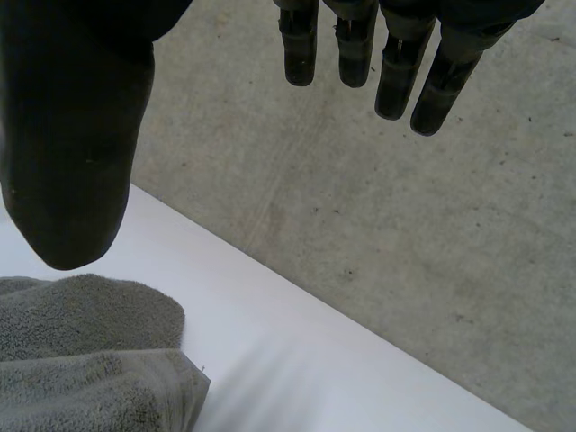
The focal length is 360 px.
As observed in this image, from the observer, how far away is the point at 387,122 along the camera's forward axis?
0.63 meters

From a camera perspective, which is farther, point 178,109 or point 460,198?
point 178,109

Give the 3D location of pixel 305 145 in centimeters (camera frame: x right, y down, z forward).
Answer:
(4.0, -13.0, 68.4)

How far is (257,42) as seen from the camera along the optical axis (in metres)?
0.70

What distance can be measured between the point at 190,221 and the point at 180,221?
27 mm

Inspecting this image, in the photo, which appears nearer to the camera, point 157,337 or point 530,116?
point 157,337

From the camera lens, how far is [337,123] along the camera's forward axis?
0.66 m

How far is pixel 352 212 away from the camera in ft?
2.17

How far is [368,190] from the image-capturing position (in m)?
0.65

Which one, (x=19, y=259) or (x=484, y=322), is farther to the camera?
(x=484, y=322)

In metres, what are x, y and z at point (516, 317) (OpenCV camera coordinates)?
(0.385, 0.173, 0.584)

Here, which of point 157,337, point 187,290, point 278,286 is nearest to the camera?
point 157,337

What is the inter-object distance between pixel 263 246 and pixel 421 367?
1.204 ft

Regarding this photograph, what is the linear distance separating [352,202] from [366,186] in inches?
1.51

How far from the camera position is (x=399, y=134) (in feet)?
2.05

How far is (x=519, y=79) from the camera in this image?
1.838 feet

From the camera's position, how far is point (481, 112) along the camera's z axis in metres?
0.58

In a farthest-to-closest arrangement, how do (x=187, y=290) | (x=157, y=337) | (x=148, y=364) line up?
(x=187, y=290)
(x=157, y=337)
(x=148, y=364)

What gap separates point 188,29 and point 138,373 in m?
0.73

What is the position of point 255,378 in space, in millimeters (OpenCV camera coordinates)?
(-37, 207, 442)

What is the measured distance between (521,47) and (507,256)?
0.34 m

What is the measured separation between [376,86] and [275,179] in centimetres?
25.3

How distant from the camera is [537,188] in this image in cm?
56.2
